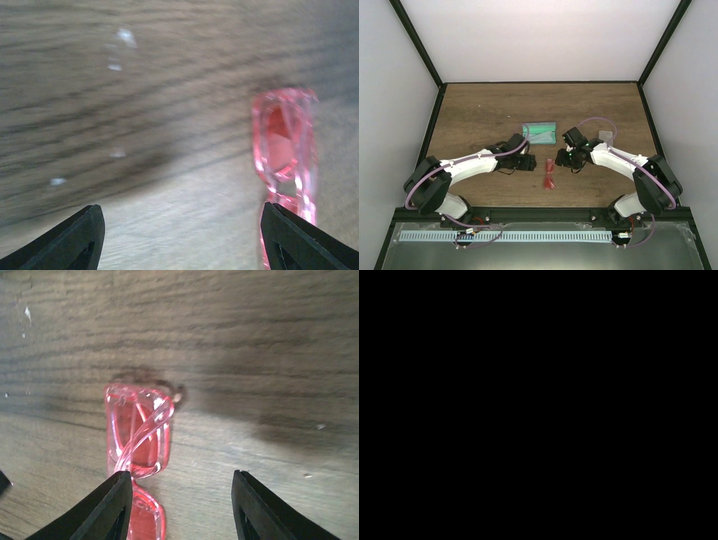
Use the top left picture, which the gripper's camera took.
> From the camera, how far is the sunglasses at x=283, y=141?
6.5 inches.
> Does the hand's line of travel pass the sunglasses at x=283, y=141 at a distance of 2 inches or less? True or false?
False.
